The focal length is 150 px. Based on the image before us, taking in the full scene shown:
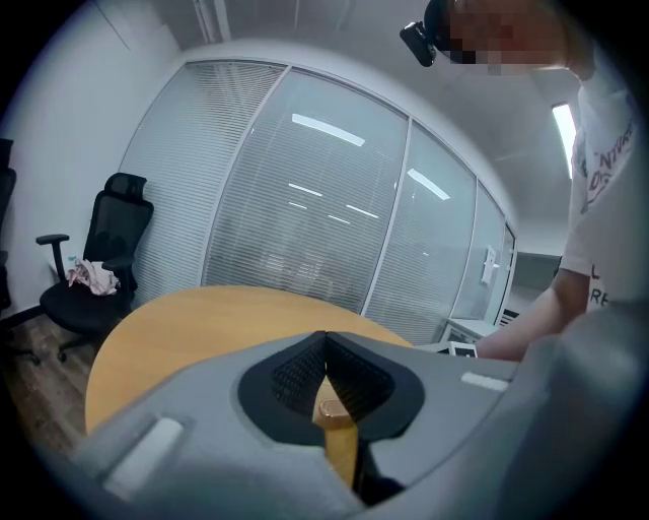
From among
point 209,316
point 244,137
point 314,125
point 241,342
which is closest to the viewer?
point 241,342

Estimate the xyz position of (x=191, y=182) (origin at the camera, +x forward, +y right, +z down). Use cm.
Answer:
(72.3, -83.7, -46.1)

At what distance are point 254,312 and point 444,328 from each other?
183.3cm

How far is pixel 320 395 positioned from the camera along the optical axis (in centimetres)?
24.7

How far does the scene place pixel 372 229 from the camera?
100.2 centimetres

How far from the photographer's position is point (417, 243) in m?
1.089

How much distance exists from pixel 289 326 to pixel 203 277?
700mm

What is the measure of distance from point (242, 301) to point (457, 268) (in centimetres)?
180.9

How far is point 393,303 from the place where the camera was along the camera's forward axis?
1.092 meters

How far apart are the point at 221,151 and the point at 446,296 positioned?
2184mm

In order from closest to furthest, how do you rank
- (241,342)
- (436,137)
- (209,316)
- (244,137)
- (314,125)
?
(241,342)
(209,316)
(244,137)
(314,125)
(436,137)

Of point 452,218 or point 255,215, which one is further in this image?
point 452,218

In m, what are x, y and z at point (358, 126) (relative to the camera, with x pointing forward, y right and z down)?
(0.914, 0.249, -0.951)

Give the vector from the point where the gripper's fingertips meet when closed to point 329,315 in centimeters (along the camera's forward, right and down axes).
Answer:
(60.1, 1.4, 23.6)

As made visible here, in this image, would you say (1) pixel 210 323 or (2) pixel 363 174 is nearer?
(1) pixel 210 323

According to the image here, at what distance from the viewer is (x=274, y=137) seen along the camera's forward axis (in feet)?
2.664

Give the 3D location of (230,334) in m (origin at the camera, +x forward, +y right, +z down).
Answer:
(0.349, -0.253, 0.213)

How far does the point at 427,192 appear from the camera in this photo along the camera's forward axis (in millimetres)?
1078

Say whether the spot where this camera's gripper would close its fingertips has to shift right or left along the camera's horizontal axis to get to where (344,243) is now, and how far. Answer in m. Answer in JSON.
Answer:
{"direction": "right", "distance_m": 0.118}

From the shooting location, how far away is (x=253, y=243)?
85.6 centimetres

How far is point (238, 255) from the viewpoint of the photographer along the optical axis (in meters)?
0.844

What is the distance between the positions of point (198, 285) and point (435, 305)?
6.223 feet

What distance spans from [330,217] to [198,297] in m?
0.791

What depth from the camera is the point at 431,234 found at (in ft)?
3.671

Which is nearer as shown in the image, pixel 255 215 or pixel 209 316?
pixel 209 316

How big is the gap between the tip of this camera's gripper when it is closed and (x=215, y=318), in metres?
0.457

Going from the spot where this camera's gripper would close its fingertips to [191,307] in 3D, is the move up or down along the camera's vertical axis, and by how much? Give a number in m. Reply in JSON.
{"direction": "down", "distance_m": 0.111}
